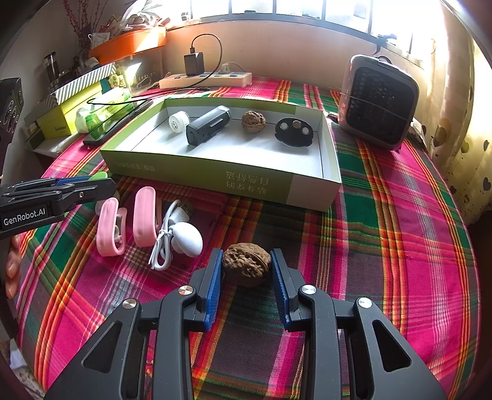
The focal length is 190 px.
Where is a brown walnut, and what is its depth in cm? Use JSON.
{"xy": [246, 265], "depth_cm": 10.2}
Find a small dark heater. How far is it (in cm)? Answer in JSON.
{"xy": [378, 101], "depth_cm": 18.1}
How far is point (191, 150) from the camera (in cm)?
20.7
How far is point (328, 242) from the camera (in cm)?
13.6
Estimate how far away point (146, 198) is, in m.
0.132
